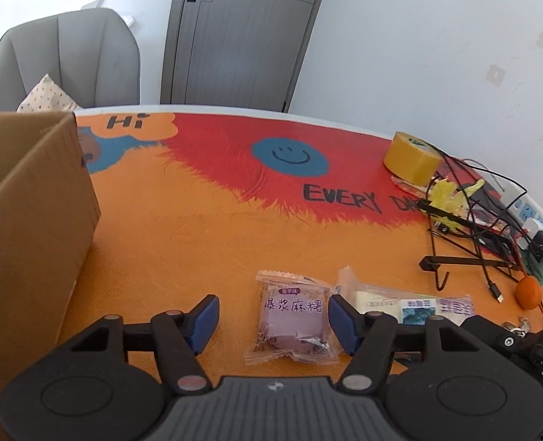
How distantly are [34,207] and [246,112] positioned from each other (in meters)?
0.358

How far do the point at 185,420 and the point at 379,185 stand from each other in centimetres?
33.7

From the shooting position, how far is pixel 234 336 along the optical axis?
0.514 ft

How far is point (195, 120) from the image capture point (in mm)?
352

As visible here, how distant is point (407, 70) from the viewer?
80.8cm

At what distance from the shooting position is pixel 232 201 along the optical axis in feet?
0.808

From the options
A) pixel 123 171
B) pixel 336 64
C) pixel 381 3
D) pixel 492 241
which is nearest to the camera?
pixel 123 171

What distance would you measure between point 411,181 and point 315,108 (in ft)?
4.197

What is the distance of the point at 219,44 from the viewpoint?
144.8 cm

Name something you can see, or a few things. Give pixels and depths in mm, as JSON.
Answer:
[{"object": "purple snack packet", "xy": [292, 322], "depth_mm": 146}]

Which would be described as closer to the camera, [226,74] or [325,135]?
[325,135]

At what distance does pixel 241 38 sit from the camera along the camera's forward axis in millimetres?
1454

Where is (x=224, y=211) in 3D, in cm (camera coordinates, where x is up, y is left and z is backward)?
(0.7, 4.0, -23.4)

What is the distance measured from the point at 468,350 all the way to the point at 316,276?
14.2 centimetres

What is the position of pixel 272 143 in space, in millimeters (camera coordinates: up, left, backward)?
(96, -1, -343)

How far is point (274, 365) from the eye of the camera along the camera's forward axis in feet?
0.486

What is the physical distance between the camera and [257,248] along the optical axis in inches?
8.36
